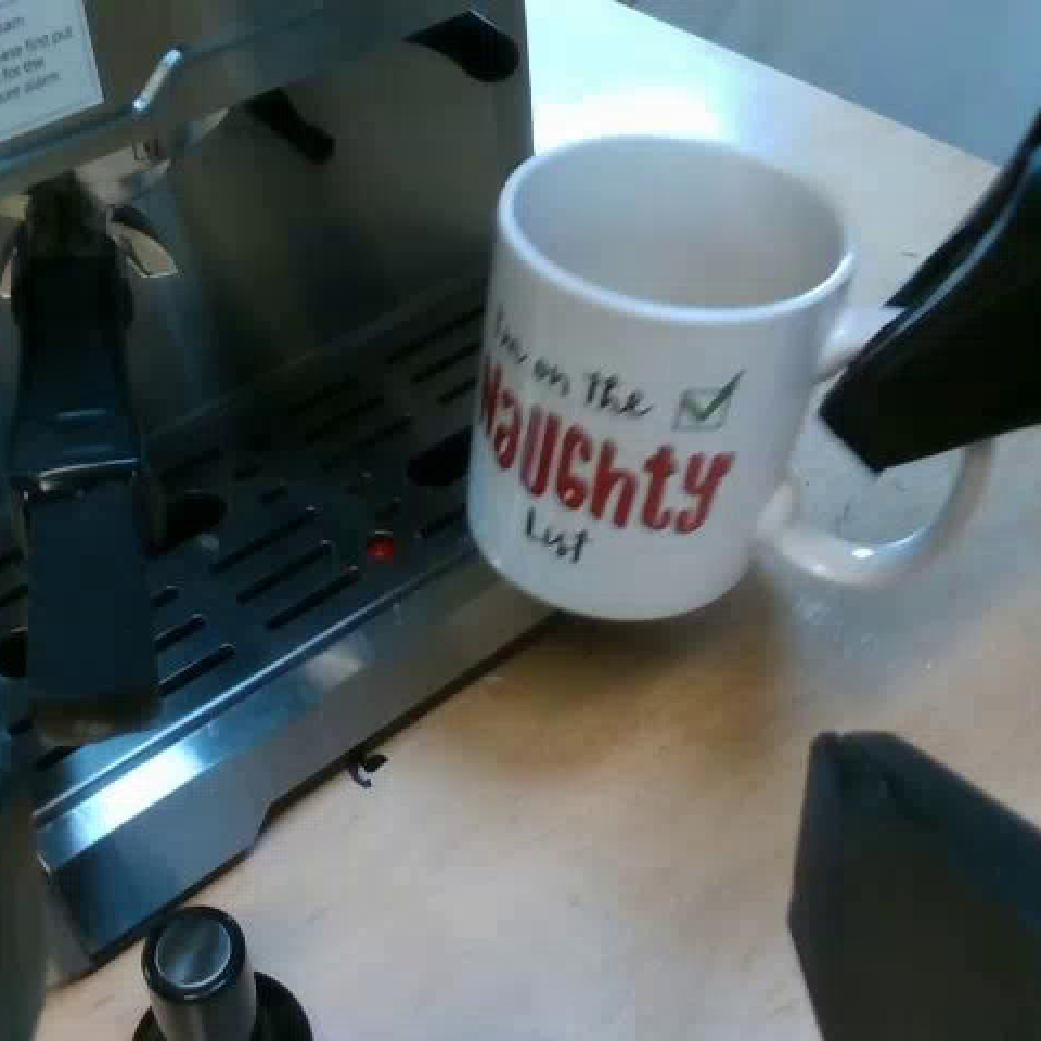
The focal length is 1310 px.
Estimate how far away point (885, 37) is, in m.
1.225
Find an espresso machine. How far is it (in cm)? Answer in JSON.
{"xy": [317, 263], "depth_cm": 46.0}
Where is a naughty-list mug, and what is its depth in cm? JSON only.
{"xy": [621, 415], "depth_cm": 29.2}
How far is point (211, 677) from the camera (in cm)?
38.2
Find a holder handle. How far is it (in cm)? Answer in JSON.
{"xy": [81, 521], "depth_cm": 23.1}
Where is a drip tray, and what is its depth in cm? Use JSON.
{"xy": [250, 569], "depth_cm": 41.0}
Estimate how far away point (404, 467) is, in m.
0.443
